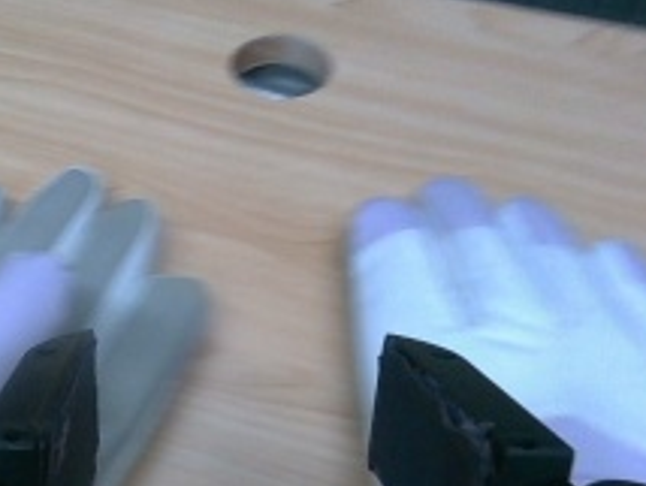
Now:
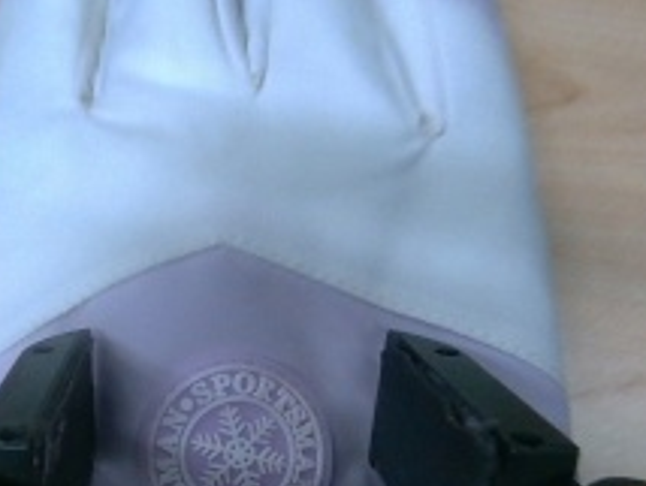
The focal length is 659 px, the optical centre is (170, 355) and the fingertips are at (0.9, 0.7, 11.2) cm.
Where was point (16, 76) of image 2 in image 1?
[400, 298]
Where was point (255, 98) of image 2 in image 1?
[565, 333]
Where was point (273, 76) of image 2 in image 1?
[573, 322]
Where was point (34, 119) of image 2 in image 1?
[425, 327]
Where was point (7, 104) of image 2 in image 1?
[392, 312]
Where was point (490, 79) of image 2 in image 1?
out of view
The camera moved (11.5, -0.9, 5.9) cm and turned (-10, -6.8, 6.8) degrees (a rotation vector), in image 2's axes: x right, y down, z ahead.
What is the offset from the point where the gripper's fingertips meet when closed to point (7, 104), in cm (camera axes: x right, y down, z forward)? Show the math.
In image 1: (392, 312)
Lens distortion: small
Corrected for the turn = (392, 312) rotated by (10, 6.8, -6.8) degrees = (477, 155)
Parallax in x = 477 − 7 = 470 px
Pixels from centre = 477 − 170 = 307 px
Depth = (focal length × move right − pixels from centre × move ahead) / parallax = (659 × 11.5 − 307 × 5.9) / 470 = (7578.5 − 1811.3) / 470 = 5767.2 / 470 = 12.3 cm
Right of the camera = (x − centre x) × depth / focal length = (7 − 170) × 12.3 / 659 = -3.0 cm
Down from the camera = (y − centre y) × depth / focal length = (104 − 355) × 12.3 / 659 = -4.7 cm
From the fingertips = (right, down, depth) − fingertips = (-3.0, -4.7, 12.3) − (0.9, 0.7, 11.2) = (-3.9, -5.4, 1.1) cm
Would closing now pinch that exact spot? no
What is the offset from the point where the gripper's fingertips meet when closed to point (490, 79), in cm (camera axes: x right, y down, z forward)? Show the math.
In image 1: out of view, so can't triangulate
Depth ≈ 11.8 cm
Right of the camera = (x − centre x) × depth / focal length = (490 − 170) × 11.8 / 659 = 5.7 cm
Down from the camera = (y − centre y) × depth / focal length = (79 − 355) × 11.8 / 659 = -4.9 cm
From the fingertips = (right, down, depth) − fingertips = (5.7, -4.9, 11.8) − (0.9, 0.7, 11.2) = (4.8, -5.6, 0.6) cm
Would closing now pinch that exact spot? no
